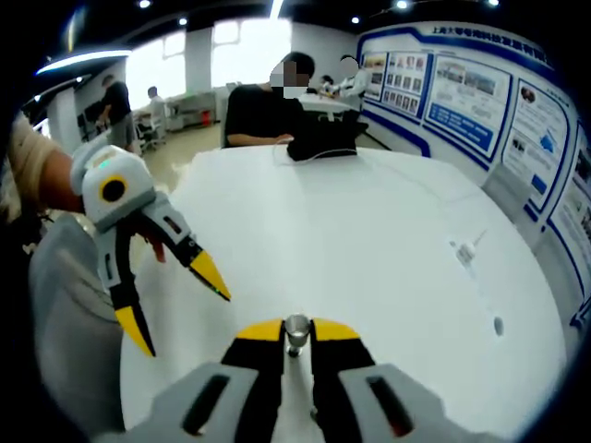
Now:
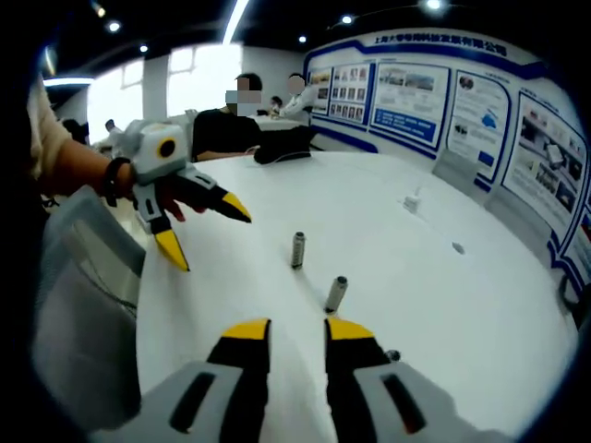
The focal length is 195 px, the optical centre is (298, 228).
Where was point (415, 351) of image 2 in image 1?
out of view
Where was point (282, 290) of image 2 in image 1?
hidden
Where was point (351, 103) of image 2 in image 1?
[406, 93]
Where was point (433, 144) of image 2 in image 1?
[488, 154]
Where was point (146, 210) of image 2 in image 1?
[105, 272]
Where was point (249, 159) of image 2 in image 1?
[281, 152]
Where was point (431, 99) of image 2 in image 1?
[491, 104]
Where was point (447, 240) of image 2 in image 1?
[490, 312]
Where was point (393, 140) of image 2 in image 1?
[447, 141]
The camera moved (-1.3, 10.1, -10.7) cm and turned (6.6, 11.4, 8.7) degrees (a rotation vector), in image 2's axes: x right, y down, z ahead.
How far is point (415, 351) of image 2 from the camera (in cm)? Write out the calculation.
Match in image 1: out of view, so can't triangulate
Estimated depth ≈ 16.5 cm
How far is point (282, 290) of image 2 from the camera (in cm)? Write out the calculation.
Match in image 1: hidden, so can't triangulate
Estimated depth ≈ 23.6 cm
